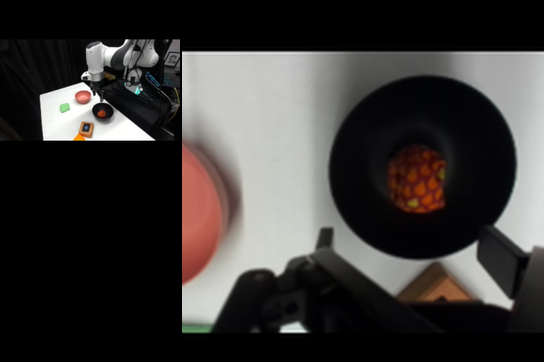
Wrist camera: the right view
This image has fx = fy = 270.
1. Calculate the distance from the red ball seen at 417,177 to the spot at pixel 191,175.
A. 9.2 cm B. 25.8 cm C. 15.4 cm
B
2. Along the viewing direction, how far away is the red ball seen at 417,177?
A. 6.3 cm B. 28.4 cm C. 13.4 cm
B
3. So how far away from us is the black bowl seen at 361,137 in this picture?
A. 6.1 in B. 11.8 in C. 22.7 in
B
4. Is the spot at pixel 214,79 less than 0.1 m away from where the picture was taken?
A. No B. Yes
A
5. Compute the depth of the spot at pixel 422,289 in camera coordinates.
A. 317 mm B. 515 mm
A
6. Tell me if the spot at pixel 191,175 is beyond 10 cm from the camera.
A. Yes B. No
A
